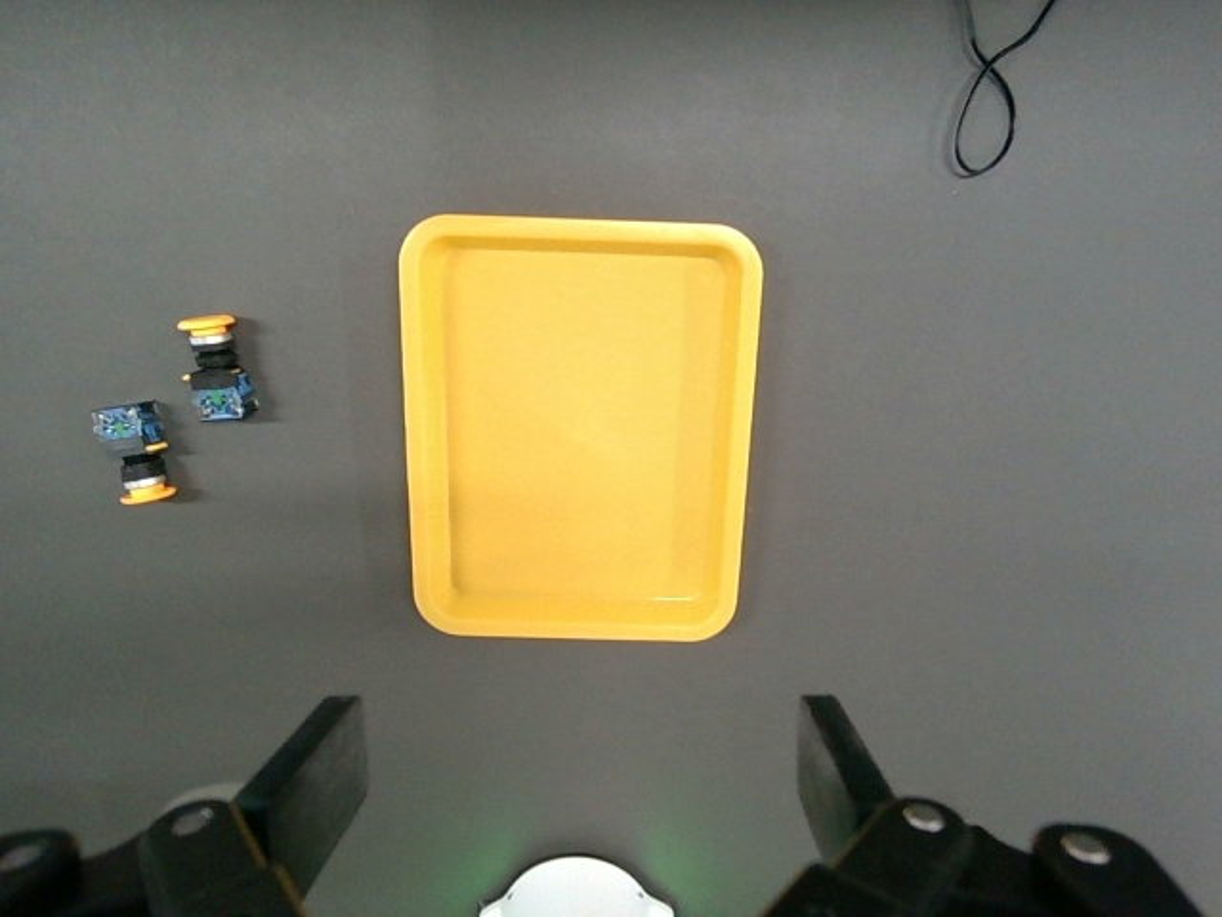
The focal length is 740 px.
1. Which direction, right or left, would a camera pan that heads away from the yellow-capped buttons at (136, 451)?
Right
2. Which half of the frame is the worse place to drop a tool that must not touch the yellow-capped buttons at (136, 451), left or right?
Left
